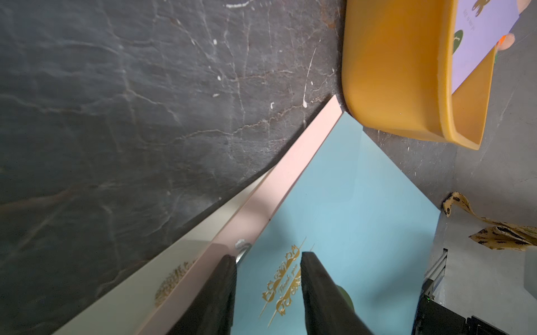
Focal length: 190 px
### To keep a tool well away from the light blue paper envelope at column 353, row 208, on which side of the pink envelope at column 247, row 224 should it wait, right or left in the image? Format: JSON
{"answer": "left"}

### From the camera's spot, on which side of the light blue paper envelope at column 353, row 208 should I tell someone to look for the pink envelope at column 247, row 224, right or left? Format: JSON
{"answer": "left"}

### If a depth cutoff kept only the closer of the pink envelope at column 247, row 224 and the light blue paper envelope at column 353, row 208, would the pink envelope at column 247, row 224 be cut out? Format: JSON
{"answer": "no"}

